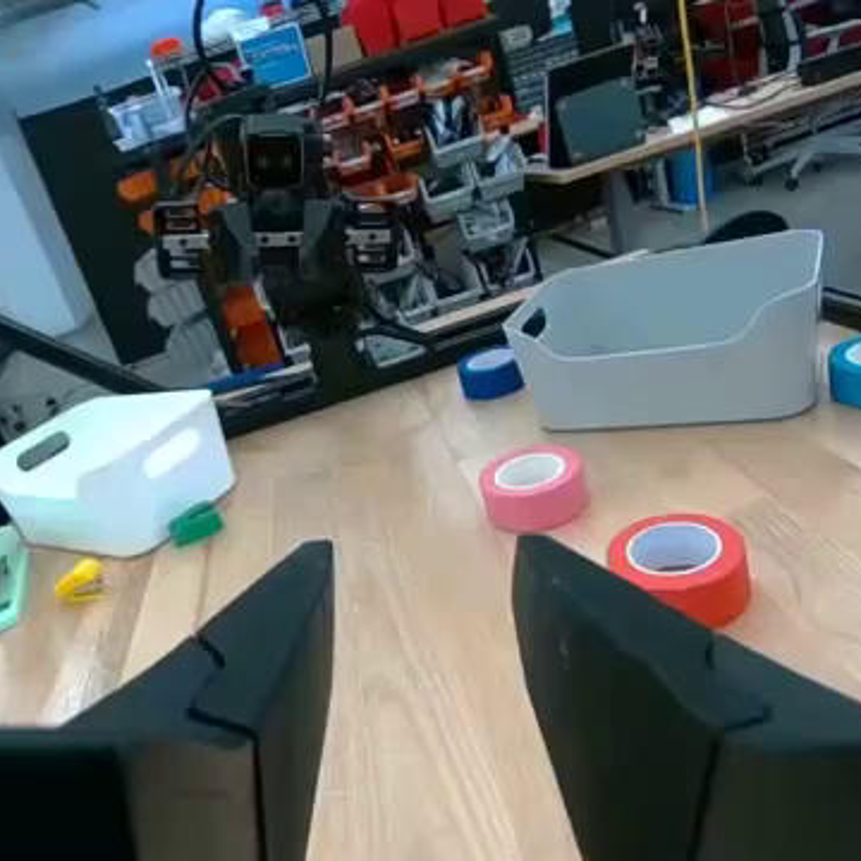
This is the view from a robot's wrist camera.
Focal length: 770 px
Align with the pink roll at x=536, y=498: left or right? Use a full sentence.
With the gripper as reference, the pink roll at x=536, y=498 sits to the right.
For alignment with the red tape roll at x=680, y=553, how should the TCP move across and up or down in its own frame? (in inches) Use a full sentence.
The alignment correction needed for the red tape roll at x=680, y=553 in the gripper frame is 5.6 in right and 4.7 in down.
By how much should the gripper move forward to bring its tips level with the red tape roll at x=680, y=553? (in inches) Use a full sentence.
The forward distance from the fingertips along the gripper's pointing direction to the red tape roll at x=680, y=553 is 8.6 in.
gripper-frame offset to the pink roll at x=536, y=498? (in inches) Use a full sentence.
The TCP reaches the pink roll at x=536, y=498 after a tool-frame translation of 3.9 in right, 5.3 in down and 12.0 in forward.
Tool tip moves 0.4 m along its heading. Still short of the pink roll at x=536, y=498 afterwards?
no
